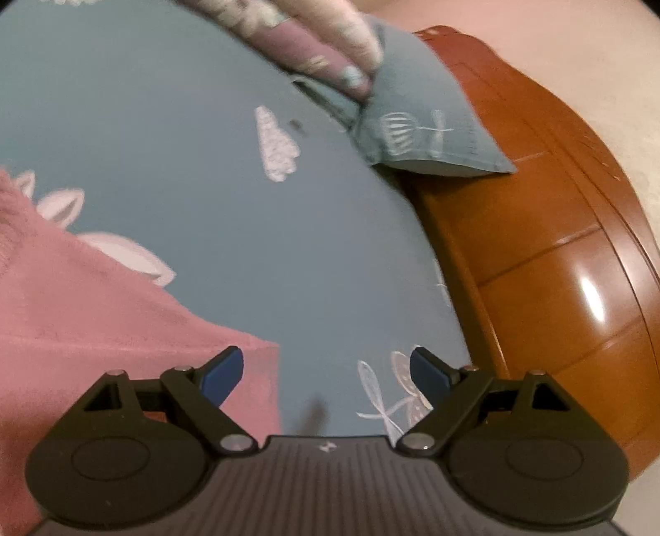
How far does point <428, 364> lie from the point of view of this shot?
0.123 m

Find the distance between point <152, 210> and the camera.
0.170 m

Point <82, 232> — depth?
0.124 m

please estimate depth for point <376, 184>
0.606 m

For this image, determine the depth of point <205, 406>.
0.074 m

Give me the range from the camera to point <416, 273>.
0.548 m

